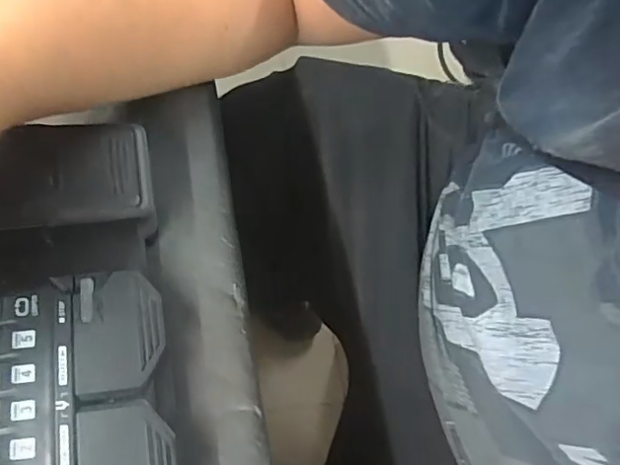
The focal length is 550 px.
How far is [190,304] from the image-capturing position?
0.291 meters

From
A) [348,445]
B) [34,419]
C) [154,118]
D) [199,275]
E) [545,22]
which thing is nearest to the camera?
[34,419]

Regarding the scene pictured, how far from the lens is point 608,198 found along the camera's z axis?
0.875ft

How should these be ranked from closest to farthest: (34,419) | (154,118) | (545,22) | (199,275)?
1. (34,419)
2. (545,22)
3. (199,275)
4. (154,118)

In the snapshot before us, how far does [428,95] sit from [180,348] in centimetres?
37.1

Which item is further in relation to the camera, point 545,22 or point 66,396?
point 545,22

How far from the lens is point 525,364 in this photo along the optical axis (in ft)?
1.098

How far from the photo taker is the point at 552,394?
0.312 meters

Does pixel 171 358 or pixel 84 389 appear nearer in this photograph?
pixel 84 389

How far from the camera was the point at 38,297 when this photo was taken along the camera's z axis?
25.2 centimetres

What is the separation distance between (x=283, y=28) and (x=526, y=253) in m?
0.188

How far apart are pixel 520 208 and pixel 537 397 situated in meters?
0.096

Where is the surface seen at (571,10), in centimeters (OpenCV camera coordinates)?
(9.9, -8.9, 24.6)

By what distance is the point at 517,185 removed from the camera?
315 mm

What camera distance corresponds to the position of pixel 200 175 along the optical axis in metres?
0.327

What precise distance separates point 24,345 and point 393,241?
1.114 feet

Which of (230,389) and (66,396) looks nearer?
(66,396)

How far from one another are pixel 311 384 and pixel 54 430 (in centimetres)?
84.8

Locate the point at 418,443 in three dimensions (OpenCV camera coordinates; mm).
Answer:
(75, 158, 451)

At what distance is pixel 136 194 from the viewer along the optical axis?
0.899 ft

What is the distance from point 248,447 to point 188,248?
0.354 ft

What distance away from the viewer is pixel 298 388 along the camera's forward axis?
1.044 m

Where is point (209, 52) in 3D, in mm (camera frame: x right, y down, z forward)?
(-59, -103, 308)
